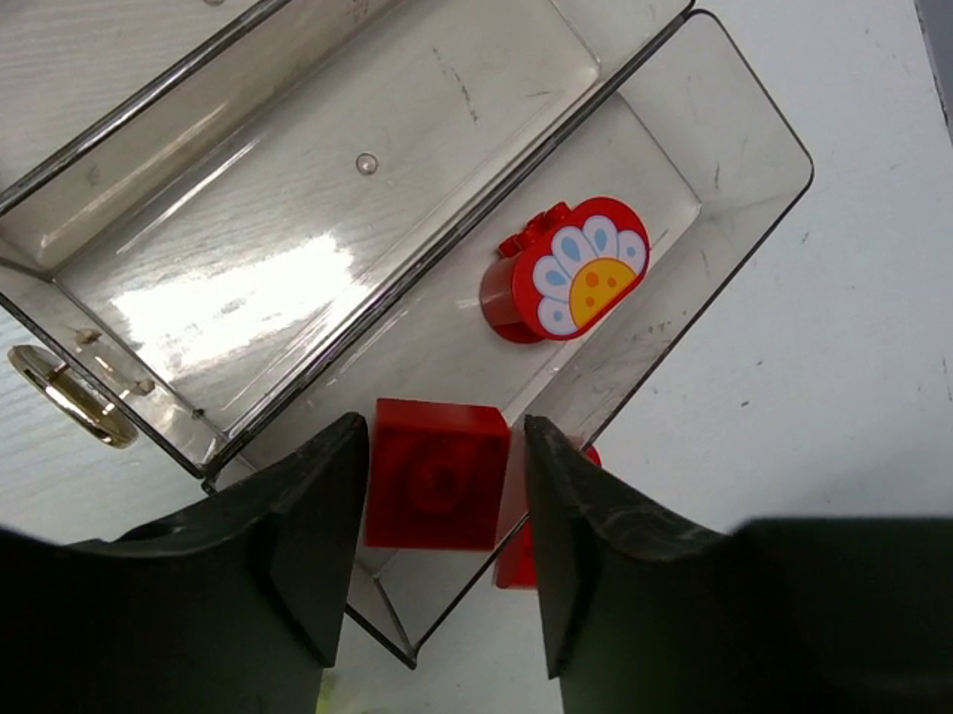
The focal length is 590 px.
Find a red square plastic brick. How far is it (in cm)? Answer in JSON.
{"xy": [438, 454], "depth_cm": 13.6}
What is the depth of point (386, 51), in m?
0.227
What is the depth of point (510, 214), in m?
0.244
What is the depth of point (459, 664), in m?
0.236
